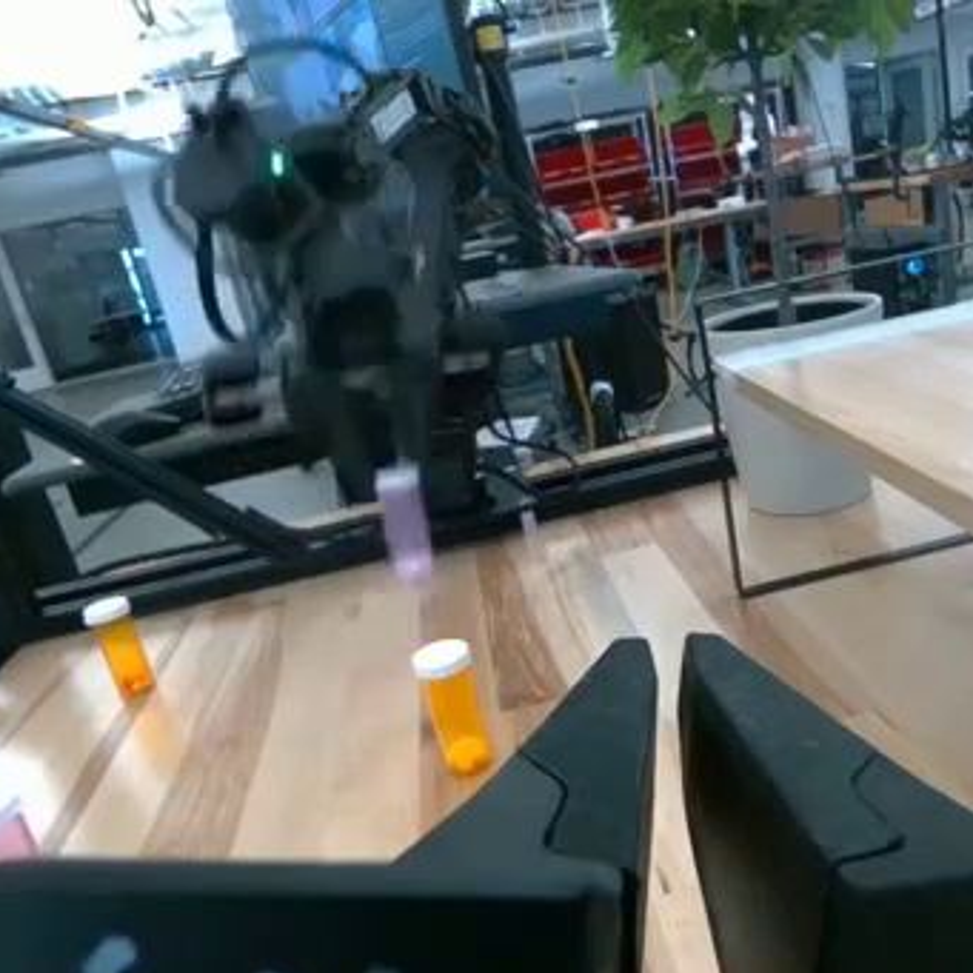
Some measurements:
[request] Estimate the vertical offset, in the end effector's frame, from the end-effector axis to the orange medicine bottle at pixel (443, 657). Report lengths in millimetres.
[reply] 154 down
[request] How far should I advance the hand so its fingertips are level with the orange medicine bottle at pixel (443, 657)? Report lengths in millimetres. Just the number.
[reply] 281
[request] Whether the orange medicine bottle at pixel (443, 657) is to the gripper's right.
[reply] No
